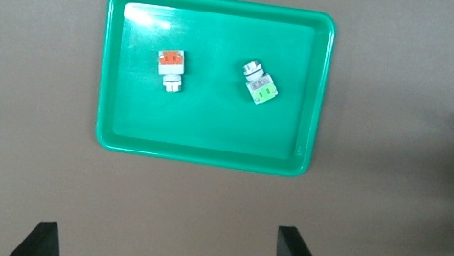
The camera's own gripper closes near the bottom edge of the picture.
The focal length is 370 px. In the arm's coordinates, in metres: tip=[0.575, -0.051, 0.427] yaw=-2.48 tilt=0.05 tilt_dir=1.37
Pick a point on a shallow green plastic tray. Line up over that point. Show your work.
Shallow green plastic tray: at (209, 123)
Where the gripper would land: (196, 113)
Gap right in the picture ≈ 0.021 m
Gap up in the picture ≈ -0.016 m
Picture right, in the arm's axes = (cos(yaw), sin(yaw)) = (cos(-2.48), sin(-2.48)) = (-0.789, -0.614)
Picture up, in the arm's axes = (-sin(yaw), cos(yaw)) = (0.614, -0.789)
Move = gap right × picture right + gap up × picture up = 0.021 × (-0.789, -0.614) + (-0.016) × (0.614, -0.789) = (-0.026, 0.000) m
Target = tip + move = (0.575, -0.051) + (-0.026, 0.000) = (0.549, -0.051) m
Length of the move = √((-0.026)² + 0.000²) = 0.026 m
Lined up before the move (within 0.02 m)? 0.026 ≥ 0.02, so no
